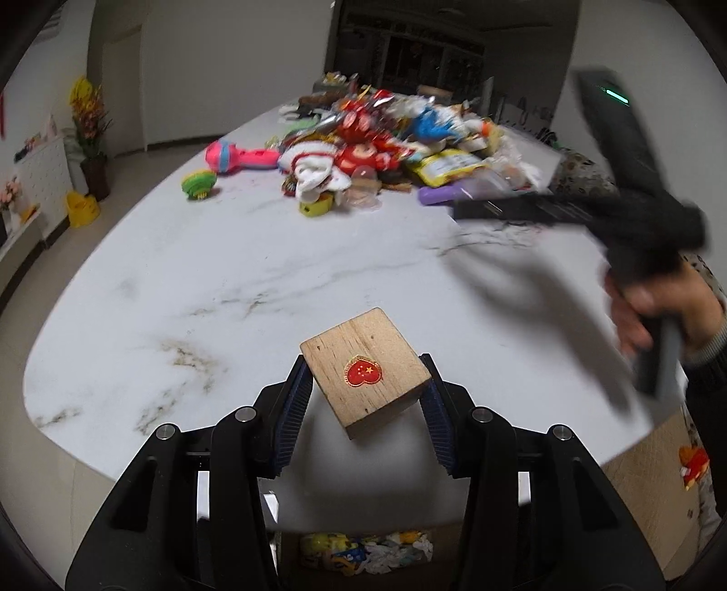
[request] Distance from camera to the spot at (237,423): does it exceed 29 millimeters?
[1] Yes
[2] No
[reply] 1
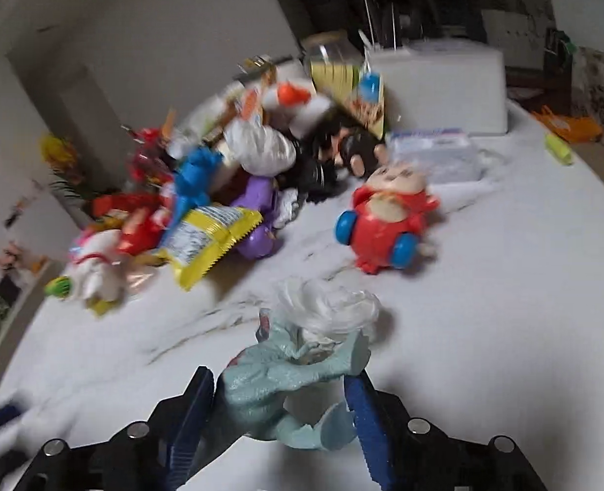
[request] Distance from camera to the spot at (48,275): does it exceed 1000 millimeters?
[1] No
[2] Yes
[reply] 2
